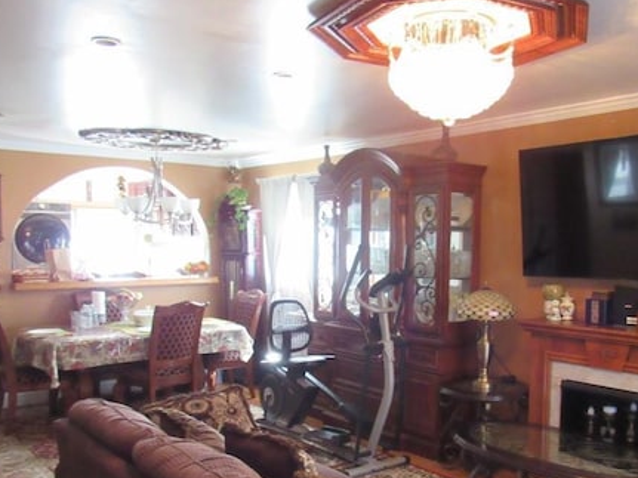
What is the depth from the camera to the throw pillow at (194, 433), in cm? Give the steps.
Edge pixels: (157, 417), (224, 439)
True size parallel to the image plane ≈ 28.0 cm
Size in pixels = √((224 − 157)² + (439 − 417)²) = 71 px
Focal length ≈ 640 px
Distance from the camera = focal length × true size ÷ size in pixels = 640 × 28.0 ÷ 71 = 252.4 cm
